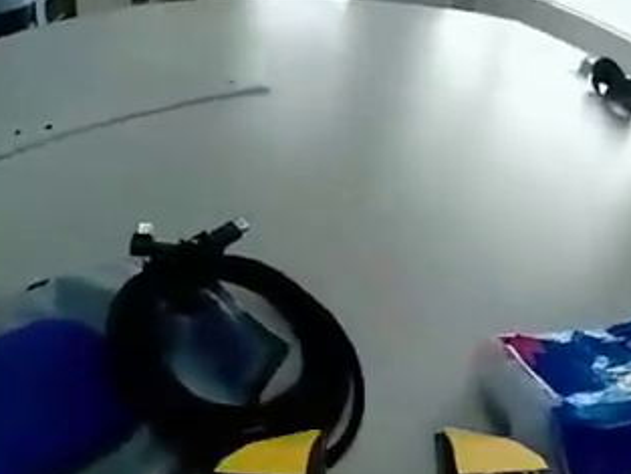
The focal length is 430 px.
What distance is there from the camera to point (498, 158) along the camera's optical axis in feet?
1.250

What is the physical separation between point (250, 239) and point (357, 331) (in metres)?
0.086

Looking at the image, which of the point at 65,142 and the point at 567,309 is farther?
the point at 65,142

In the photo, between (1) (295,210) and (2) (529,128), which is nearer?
(1) (295,210)

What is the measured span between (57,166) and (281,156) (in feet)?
0.596

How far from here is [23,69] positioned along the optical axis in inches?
18.07

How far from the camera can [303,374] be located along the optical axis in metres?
0.172

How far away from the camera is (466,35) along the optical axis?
91.1cm

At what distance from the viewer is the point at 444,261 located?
254 millimetres

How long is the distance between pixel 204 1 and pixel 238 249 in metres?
0.838

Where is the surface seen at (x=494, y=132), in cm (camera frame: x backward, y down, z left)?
(-43.2, -11.8, -19.6)

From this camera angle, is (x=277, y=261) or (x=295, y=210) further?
(x=295, y=210)

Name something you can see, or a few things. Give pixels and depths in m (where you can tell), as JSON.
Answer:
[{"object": "long white strip", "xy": [125, 122], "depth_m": 0.349}, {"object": "black coiled cable", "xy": [236, 364]}]

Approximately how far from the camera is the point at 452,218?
0.290 metres

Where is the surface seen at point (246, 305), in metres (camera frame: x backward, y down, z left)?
(-0.209, 0.034, 0.035)

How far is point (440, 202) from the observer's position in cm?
30.4

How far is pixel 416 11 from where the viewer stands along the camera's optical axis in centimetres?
107.7

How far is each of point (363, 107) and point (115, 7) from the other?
115.56 inches
